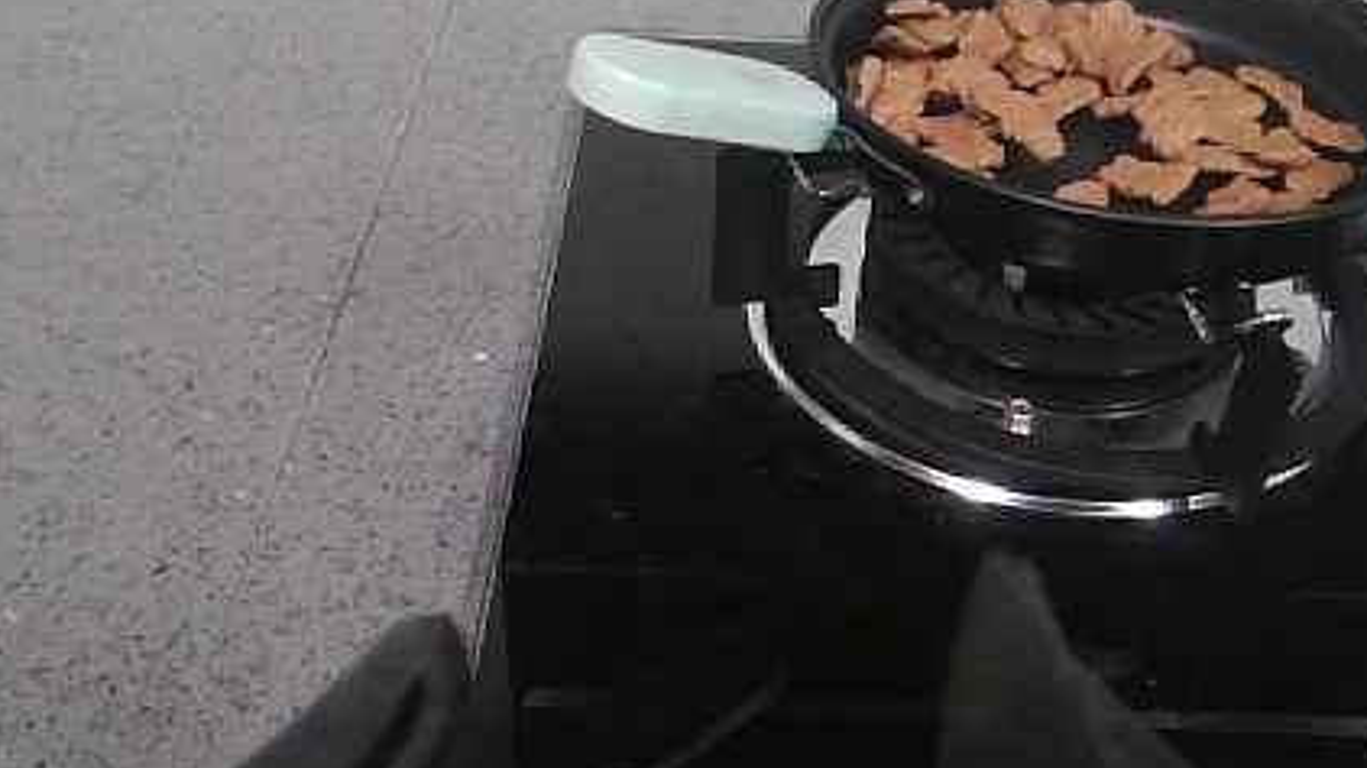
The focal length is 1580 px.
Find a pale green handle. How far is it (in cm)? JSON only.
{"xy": [659, 89], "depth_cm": 32.3}
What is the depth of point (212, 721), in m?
0.347
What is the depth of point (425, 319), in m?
0.464
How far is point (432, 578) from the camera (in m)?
0.382
